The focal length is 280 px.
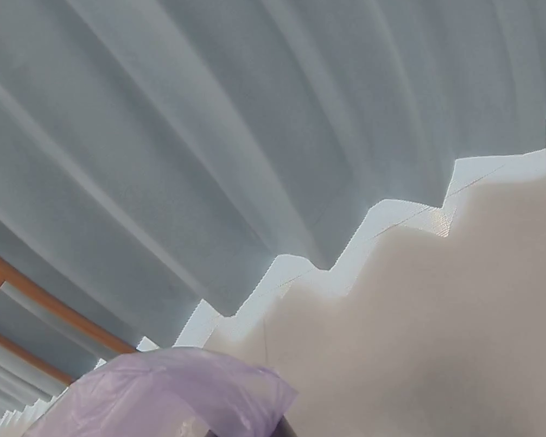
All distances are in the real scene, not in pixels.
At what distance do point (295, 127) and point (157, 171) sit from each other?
8.33 inches

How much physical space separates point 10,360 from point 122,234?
0.604 metres

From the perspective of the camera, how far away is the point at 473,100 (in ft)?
1.285

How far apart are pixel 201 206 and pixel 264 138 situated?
0.541 feet

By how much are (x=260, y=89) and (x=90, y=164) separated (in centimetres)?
24.6

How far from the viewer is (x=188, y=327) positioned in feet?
1.931

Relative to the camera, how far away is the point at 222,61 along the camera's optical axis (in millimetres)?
319

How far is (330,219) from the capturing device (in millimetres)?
458

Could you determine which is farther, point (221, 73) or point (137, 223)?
point (137, 223)

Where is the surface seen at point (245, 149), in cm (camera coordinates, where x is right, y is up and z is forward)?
(-3.5, 9.0, 36.8)

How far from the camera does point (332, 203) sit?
1.502 ft

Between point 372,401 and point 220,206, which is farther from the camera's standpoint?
point 220,206

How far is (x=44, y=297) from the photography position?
1.281 feet

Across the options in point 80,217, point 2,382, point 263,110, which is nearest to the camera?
point 263,110

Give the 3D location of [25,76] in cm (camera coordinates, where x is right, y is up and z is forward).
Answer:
(-31.7, 20.4, 28.0)

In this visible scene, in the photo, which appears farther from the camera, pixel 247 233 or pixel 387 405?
pixel 247 233

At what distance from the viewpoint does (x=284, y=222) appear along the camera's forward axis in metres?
0.457

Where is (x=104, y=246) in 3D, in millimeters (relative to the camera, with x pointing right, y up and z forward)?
(-311, -43, 469)

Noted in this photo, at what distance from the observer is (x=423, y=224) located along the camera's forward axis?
0.476 meters

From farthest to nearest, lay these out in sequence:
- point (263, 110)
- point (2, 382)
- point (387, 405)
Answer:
point (2, 382) > point (263, 110) > point (387, 405)

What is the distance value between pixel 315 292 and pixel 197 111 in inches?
14.05

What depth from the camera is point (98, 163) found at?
1.153 ft

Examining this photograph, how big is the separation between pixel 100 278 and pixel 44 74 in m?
0.351
